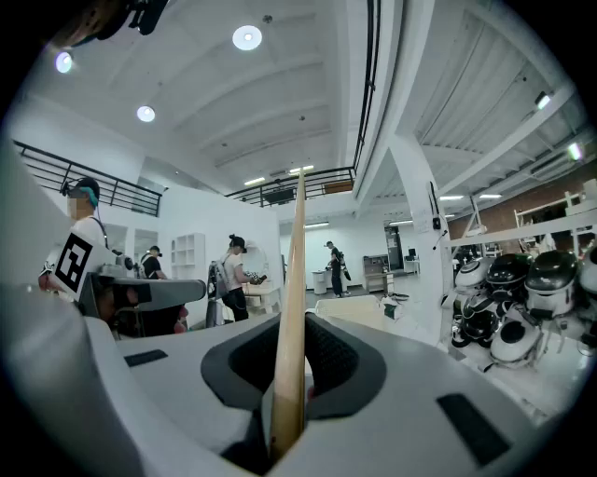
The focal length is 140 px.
1. Estimate the true distance between the point at (328, 162) and the point at (340, 199).
4.20 m.
2. the point at (209, 161) vs the point at (340, 199), which is further away
The point at (209, 161).
3. Figure out whether the point at (219, 156) or the point at (208, 260) is nearer the camera.
The point at (208, 260).
4. Need the closer of the point at (328, 162) and the point at (398, 241) to the camera.
The point at (398, 241).
5. Report the point-to-point distance between the point at (398, 241) and the point at (206, 176).
9.74 m.
